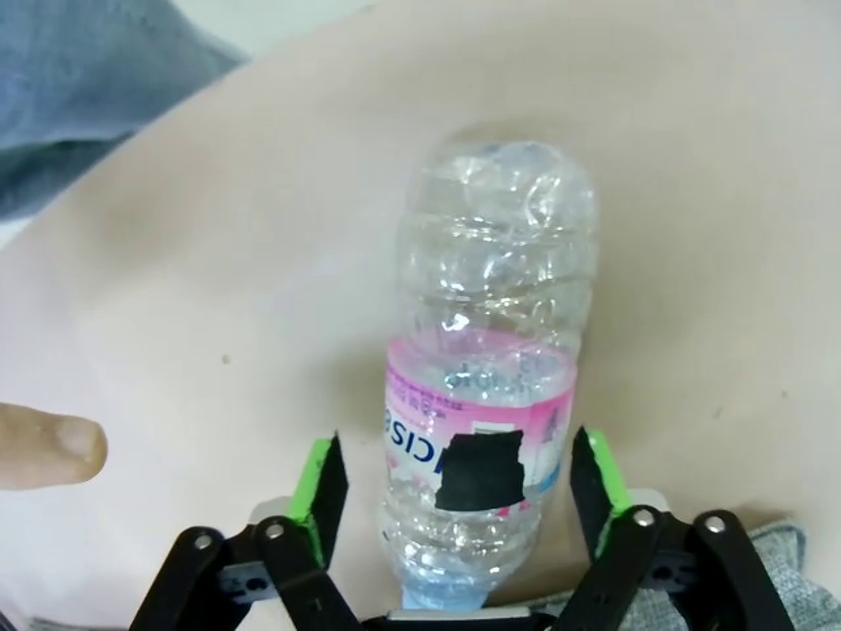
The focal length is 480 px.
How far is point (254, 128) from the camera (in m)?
0.146
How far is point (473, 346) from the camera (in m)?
0.112
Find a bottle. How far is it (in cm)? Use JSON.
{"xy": [497, 249], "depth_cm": 10.7}
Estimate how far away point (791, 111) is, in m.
0.121
